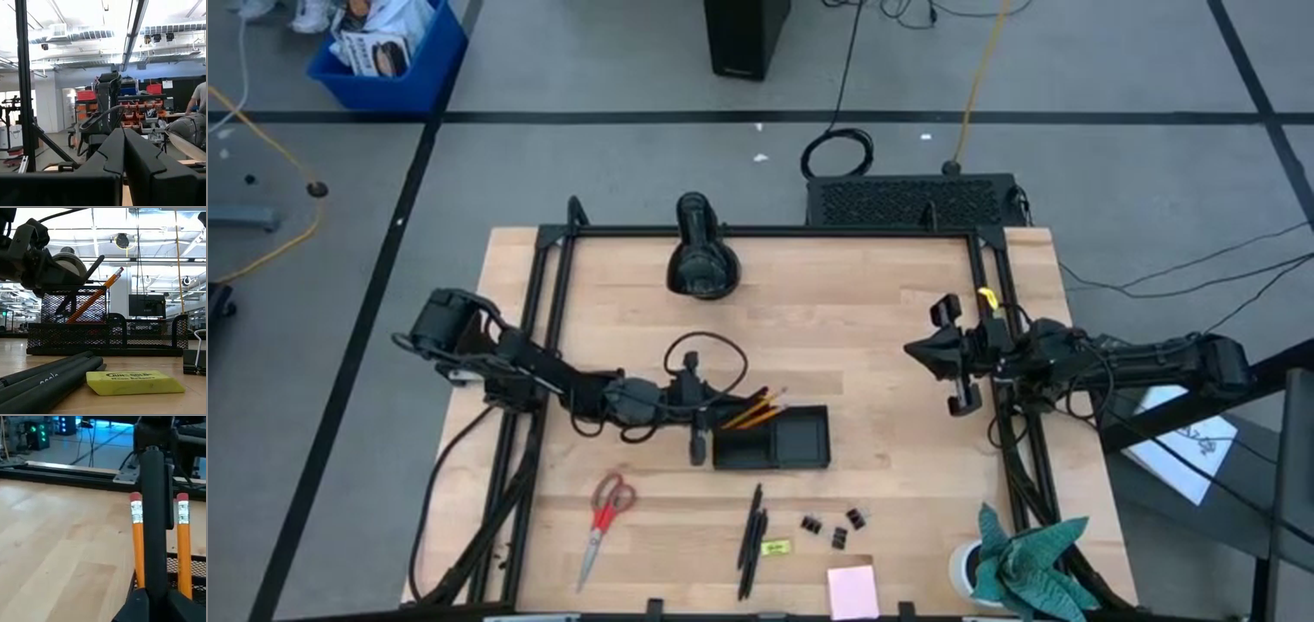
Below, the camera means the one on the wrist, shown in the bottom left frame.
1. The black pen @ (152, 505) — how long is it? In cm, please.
about 6.0 centimetres
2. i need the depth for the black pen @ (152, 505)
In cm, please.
about 9.6 centimetres
